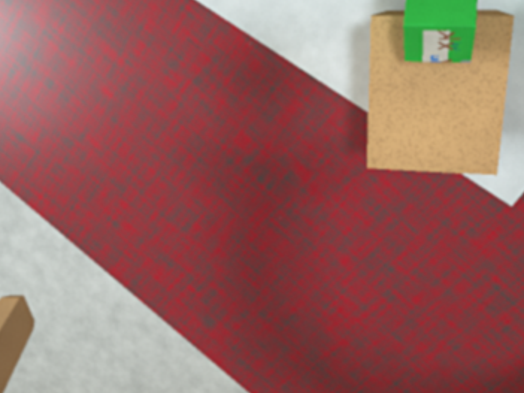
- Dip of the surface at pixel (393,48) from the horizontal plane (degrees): 0
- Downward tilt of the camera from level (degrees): 63
